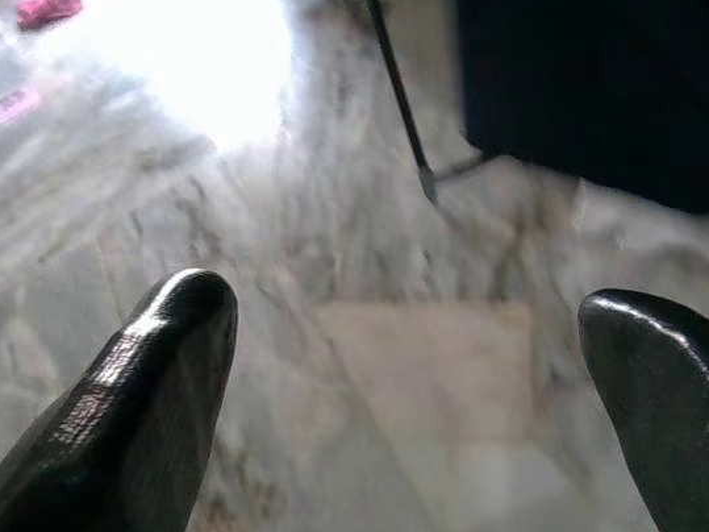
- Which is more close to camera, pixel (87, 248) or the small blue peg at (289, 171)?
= Small blue peg not found
- Based on this photo, what's the distance between pixel (340, 516) and the marble floor at (401, 389) in cm? Leave out the unit.
= 19.4
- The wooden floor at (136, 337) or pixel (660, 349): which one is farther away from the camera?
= Can't see any wooden floor
